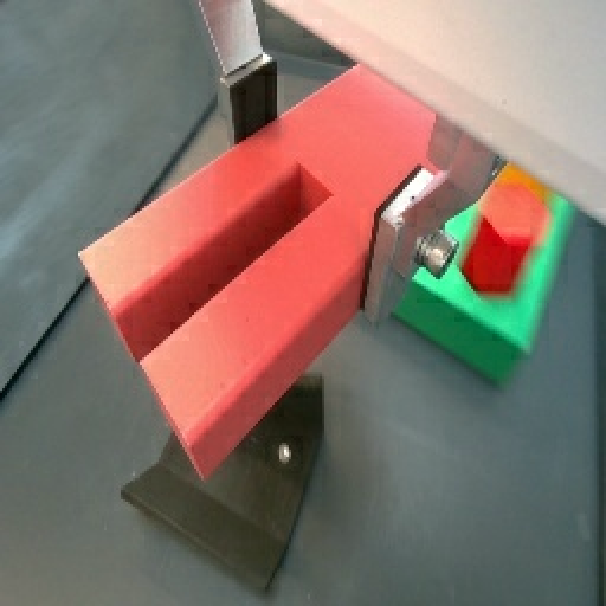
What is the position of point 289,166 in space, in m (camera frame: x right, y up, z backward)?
(-0.002, 0.040, -0.145)

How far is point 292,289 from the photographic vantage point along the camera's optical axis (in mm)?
118

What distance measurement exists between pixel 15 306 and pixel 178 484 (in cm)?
22.2

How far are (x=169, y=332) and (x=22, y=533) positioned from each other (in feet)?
0.883

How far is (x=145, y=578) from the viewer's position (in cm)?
27.5

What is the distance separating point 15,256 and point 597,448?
0.541 meters

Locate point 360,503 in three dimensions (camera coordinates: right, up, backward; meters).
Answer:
(0.051, -0.118, -0.289)

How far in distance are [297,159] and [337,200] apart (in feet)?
0.075

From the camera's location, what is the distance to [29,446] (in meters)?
0.327

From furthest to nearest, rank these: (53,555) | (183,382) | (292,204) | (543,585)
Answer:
(53,555) > (543,585) > (292,204) > (183,382)

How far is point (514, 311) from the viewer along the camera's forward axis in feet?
0.974

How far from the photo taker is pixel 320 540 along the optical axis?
279 mm

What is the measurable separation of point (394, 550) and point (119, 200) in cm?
39.7

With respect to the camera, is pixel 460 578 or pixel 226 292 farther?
pixel 460 578

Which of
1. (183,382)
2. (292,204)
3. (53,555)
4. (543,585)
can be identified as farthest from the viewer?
(53,555)

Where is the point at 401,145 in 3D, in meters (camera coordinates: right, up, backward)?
(0.043, 0.048, -0.151)

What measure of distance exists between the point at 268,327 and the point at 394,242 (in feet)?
0.140

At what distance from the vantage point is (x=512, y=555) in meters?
0.266

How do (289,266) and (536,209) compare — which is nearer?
(289,266)

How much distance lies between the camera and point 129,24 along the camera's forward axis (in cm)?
47.6

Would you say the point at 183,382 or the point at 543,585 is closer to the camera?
the point at 183,382

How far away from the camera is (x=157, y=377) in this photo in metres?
0.106

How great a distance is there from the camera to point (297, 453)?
302mm
